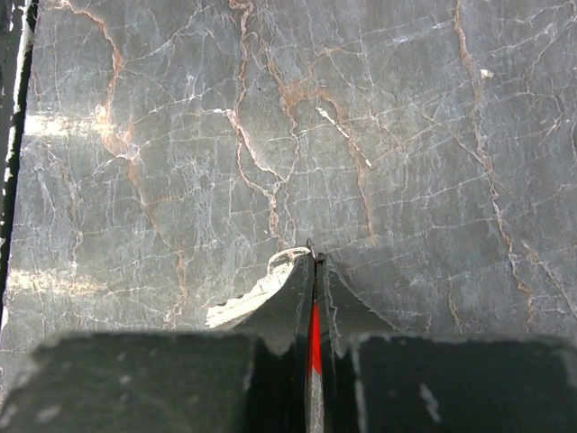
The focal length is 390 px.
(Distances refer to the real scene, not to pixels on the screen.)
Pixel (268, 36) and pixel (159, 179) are 7.9 cm apart.
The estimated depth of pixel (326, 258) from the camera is 13.9 cm.
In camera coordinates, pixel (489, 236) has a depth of 14.0 cm.
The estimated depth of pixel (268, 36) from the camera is 16.9 cm.
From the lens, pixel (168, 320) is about 17.4 cm away.
